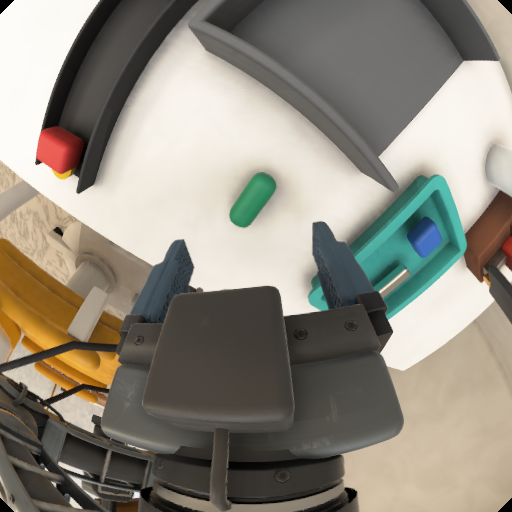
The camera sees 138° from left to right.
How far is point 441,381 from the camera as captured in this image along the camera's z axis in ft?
3.955

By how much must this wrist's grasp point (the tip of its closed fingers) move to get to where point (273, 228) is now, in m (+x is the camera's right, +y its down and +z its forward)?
(0.022, -0.019, 0.044)

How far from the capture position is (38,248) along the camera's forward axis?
130.6cm

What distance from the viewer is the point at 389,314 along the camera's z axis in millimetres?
247

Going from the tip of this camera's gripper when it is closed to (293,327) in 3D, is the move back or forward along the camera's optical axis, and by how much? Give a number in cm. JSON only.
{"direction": "back", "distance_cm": 8.9}

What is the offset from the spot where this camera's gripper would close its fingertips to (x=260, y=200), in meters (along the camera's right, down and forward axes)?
(0.009, -0.036, 0.005)

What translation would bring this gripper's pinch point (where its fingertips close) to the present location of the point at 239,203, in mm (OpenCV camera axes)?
(-8, -35, 9)

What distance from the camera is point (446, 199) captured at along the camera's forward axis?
0.146 meters

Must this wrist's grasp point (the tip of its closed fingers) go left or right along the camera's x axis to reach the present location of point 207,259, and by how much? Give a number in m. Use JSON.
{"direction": "left", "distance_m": 0.047}

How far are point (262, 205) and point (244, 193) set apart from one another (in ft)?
0.057

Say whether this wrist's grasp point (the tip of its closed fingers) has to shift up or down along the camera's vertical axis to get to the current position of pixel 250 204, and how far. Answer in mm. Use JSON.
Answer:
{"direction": "up", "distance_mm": 33}

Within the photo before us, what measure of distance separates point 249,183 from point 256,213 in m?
0.025

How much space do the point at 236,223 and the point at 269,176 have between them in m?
0.047

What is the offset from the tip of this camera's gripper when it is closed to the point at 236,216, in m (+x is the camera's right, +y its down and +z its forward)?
(-0.011, -0.025, 0.013)

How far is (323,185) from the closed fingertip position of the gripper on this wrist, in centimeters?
8.8

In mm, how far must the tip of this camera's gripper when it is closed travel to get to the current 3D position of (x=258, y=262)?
71

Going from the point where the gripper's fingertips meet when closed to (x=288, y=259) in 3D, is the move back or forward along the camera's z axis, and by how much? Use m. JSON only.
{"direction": "forward", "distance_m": 0.067}

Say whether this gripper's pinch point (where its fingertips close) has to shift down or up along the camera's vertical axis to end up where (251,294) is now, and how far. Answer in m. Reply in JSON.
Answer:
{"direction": "down", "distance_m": 0.018}

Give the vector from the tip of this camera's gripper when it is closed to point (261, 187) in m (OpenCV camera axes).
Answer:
(0.009, -0.045, -0.002)

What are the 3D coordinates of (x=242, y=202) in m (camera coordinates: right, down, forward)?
(-0.011, -0.043, 0.165)
